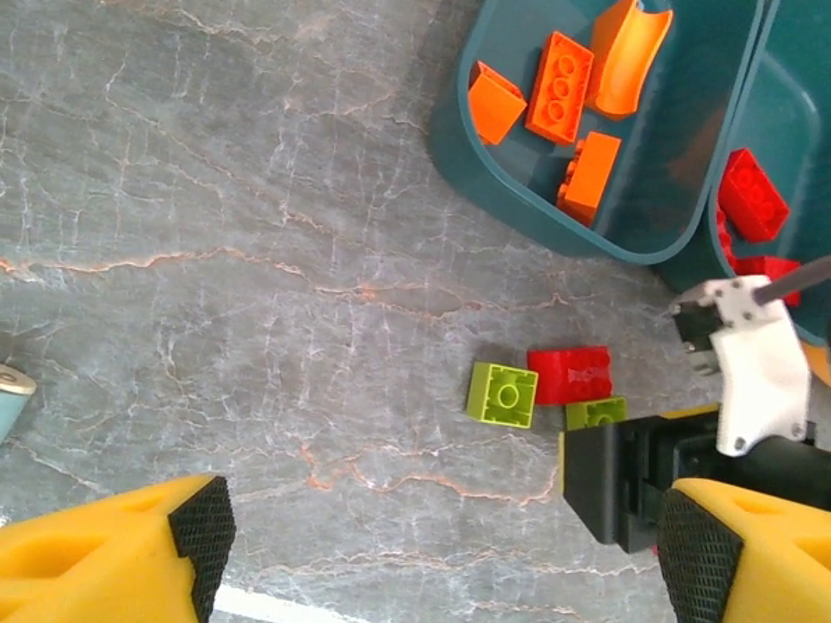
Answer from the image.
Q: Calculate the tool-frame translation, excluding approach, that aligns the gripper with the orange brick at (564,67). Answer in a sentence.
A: Move 7 cm right and 6 cm up.
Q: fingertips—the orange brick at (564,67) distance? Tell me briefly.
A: Approximately 32 cm.
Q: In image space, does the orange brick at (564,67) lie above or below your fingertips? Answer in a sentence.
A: In the image, the orange brick at (564,67) is above the fingertips.
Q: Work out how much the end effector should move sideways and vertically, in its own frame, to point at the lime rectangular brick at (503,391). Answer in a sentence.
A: Shift 3 cm right and 11 cm down.
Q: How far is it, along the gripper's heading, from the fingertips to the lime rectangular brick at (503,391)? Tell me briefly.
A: Around 19 cm to go.
